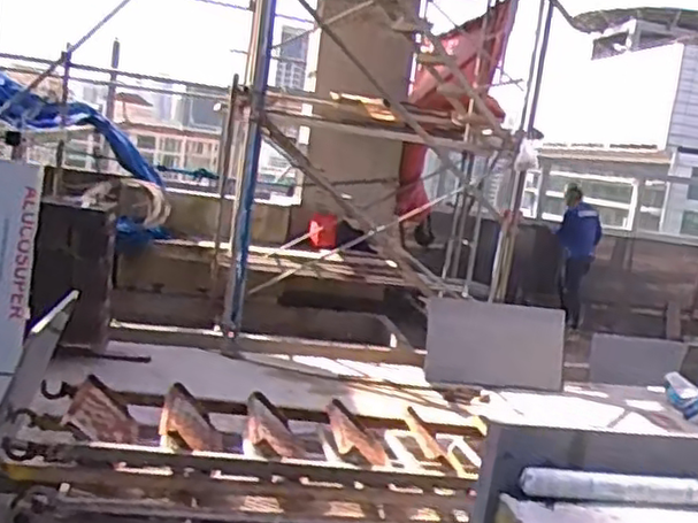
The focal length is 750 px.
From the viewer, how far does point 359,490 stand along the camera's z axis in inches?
98.94

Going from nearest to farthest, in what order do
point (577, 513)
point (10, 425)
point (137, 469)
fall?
point (577, 513) < point (137, 469) < point (10, 425)

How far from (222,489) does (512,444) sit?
4.833 ft

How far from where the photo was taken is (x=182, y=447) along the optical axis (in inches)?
97.50

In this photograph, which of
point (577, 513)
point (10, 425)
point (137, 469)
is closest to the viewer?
point (577, 513)

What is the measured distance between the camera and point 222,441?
2716mm

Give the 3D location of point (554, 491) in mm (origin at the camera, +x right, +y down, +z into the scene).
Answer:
(345, 387, 1250)

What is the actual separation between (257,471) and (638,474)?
1.44 metres

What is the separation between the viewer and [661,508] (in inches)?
50.07

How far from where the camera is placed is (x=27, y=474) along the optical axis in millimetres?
2472

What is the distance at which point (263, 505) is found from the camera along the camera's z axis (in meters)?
2.48

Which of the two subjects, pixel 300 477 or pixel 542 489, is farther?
pixel 300 477

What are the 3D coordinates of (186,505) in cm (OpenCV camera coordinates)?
(-53.7, 81.0, 249.4)

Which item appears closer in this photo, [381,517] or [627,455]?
[627,455]

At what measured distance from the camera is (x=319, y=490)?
2471mm

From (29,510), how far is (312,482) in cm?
98.4

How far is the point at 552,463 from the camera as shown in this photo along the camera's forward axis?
128.4 cm

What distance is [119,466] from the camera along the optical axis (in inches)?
96.19

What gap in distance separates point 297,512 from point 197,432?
44.4 cm

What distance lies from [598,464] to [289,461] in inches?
53.06

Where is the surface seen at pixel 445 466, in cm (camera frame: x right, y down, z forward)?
(32.9, 69.9, 254.8)

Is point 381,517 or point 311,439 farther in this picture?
point 311,439

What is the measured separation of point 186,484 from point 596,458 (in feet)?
5.14
